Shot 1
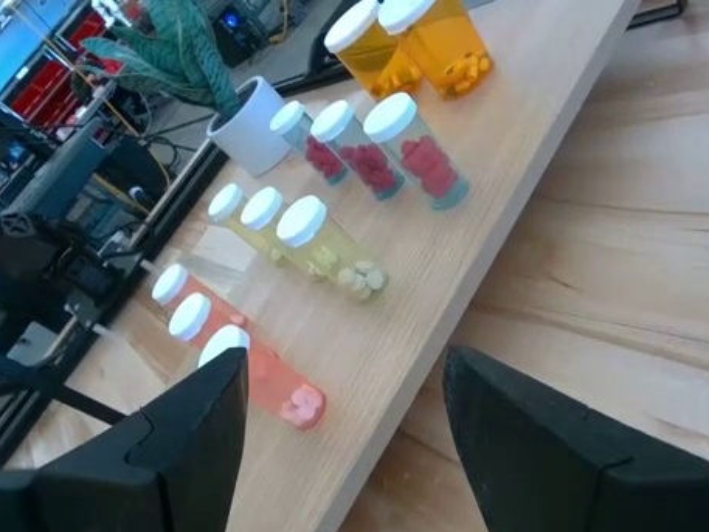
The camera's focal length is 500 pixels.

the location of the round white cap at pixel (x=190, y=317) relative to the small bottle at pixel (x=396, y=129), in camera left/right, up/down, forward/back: 0.10 metres to the left, 0.09 metres down and 0.02 metres forward
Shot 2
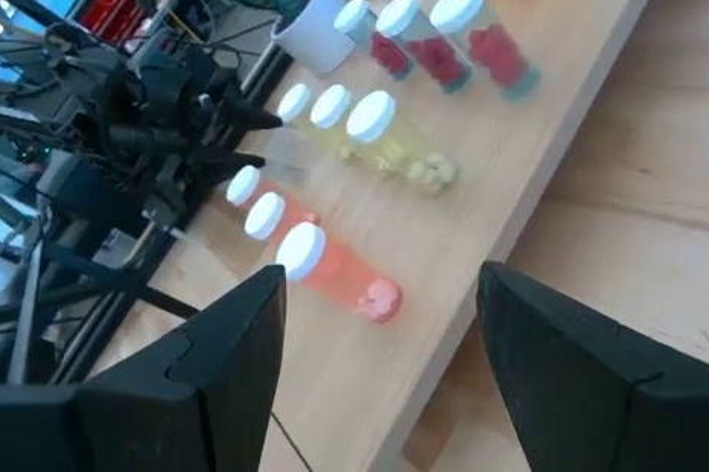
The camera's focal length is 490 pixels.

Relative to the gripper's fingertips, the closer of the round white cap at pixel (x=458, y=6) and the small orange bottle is the small orange bottle.
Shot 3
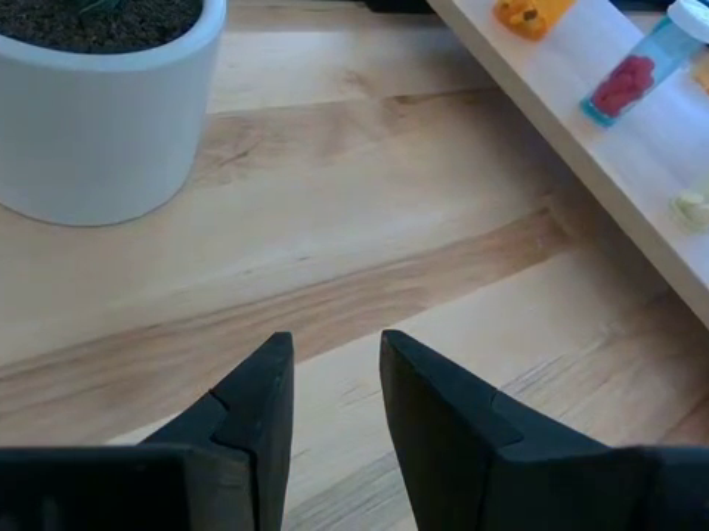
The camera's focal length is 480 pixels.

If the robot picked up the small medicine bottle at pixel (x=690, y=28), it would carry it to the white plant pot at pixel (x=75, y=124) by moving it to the left in the frame.
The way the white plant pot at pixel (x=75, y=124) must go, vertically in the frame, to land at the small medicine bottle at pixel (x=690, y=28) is up.
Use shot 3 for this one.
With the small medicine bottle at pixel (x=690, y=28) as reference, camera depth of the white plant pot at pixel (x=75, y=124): closer.
